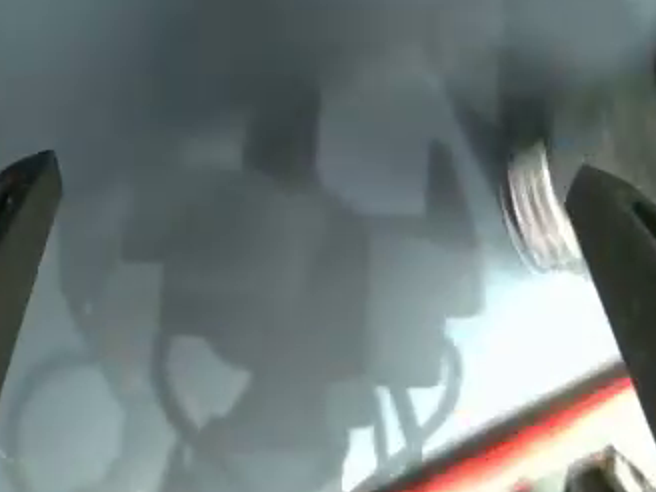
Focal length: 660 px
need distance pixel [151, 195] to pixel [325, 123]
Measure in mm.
About 61 mm
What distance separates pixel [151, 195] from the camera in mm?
About 206 mm
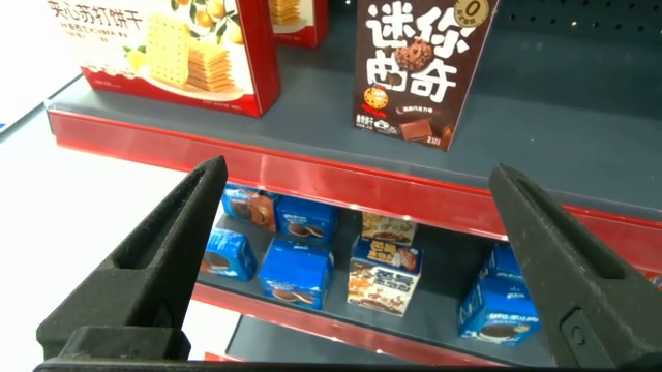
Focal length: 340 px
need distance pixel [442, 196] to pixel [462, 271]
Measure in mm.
About 405 mm
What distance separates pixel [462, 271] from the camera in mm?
About 620 mm
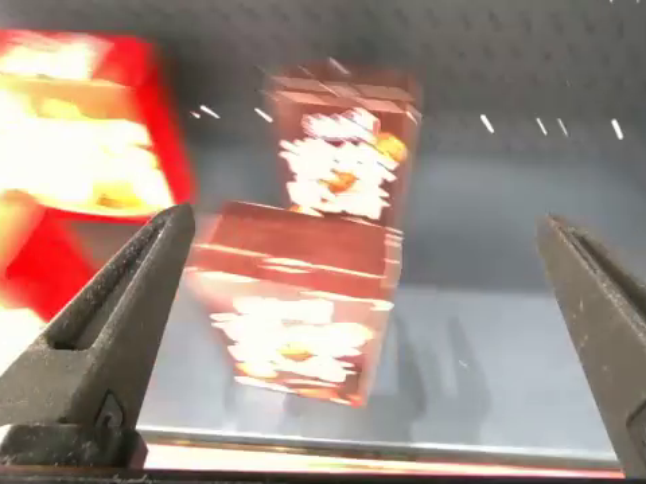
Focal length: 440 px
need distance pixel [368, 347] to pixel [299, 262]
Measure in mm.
About 61 mm
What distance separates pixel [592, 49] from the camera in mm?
About 380 mm
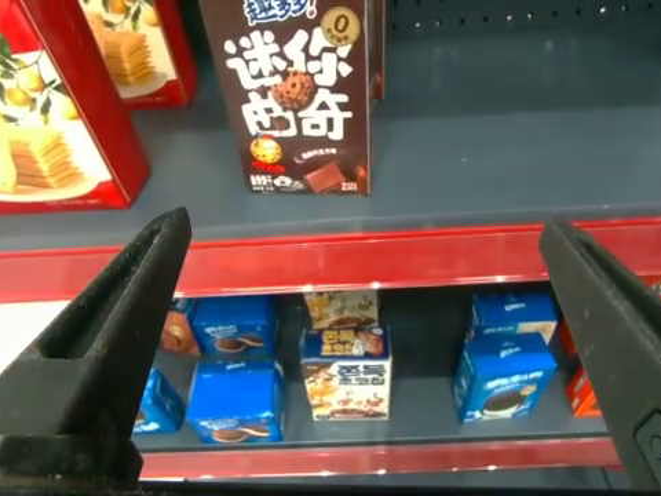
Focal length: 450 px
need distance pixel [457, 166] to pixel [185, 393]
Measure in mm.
About 494 mm
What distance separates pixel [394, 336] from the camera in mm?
About 658 mm
